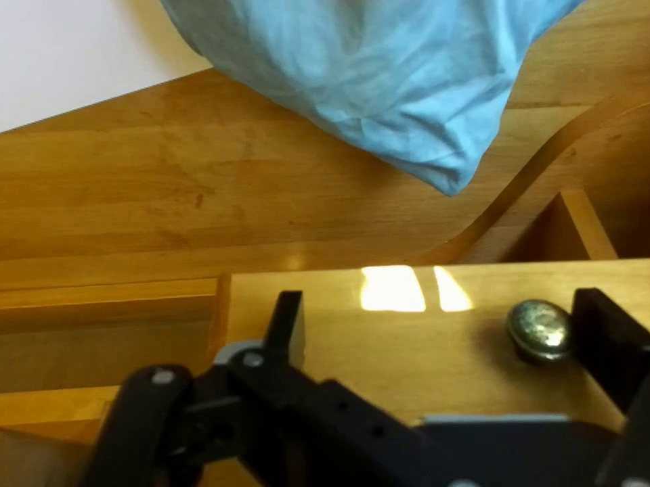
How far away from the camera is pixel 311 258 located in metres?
0.430

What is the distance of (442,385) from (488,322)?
0.095ft

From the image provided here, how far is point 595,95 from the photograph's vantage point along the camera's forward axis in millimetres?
310

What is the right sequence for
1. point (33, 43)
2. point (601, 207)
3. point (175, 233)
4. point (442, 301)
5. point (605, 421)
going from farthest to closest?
point (175, 233)
point (601, 207)
point (33, 43)
point (442, 301)
point (605, 421)

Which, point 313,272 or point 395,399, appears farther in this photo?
point 313,272

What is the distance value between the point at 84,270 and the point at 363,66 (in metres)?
0.343

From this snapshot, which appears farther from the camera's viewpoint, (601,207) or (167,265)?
(167,265)

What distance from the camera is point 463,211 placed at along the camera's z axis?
1.264 ft

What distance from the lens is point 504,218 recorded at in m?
0.364

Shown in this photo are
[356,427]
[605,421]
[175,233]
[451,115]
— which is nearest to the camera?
[356,427]

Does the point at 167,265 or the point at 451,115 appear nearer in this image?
the point at 451,115

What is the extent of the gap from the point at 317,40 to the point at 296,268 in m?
0.279

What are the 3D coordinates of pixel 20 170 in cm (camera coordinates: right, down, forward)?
(-20.6, -4.9, 34.8)

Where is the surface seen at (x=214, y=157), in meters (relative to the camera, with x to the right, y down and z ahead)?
(-0.076, -0.059, 0.345)

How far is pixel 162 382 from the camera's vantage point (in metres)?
0.106

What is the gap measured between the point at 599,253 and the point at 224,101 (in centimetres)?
24.3

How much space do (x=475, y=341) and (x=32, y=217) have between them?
0.351 m

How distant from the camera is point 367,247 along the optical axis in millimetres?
421

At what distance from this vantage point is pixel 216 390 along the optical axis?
0.114 m

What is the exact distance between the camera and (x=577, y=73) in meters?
0.297

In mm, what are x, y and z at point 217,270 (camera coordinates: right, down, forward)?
(-94, 24, 440)

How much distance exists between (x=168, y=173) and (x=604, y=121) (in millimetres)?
291

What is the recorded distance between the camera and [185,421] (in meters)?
0.106
